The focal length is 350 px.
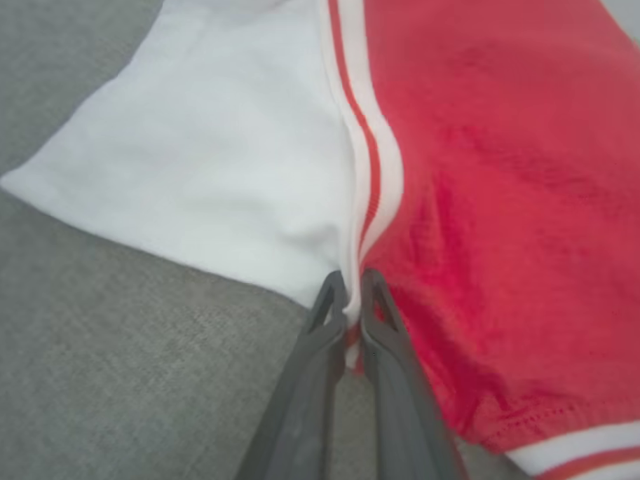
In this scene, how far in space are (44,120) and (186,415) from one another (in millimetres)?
112

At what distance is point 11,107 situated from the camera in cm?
13.4

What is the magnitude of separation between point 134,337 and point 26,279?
0.04 metres

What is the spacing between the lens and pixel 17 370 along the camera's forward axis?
100mm

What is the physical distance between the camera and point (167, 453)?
0.09 metres

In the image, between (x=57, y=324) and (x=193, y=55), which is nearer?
(x=57, y=324)

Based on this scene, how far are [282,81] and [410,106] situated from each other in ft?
0.17

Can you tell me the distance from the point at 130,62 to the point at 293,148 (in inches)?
2.91

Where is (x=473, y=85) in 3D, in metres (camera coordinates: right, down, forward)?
(0.066, -0.067, 0.146)

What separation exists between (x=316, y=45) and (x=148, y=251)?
101 millimetres

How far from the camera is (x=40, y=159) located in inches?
4.89

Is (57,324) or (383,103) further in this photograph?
(383,103)

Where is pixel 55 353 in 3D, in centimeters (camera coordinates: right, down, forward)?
(-7.3, 3.2, 10.1)

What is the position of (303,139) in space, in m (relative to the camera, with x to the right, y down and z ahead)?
(-0.005, -0.035, 0.124)

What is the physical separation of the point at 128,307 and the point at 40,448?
41mm

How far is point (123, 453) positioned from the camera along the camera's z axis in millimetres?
90

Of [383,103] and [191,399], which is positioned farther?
[383,103]

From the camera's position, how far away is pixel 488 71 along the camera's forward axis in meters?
0.15

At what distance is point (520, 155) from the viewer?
13.4 centimetres

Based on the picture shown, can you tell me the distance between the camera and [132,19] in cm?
15.2

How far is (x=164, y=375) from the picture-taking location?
0.320ft

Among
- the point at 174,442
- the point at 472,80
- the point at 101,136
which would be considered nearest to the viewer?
the point at 174,442

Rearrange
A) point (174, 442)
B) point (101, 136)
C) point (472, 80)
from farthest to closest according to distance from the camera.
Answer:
point (472, 80), point (101, 136), point (174, 442)
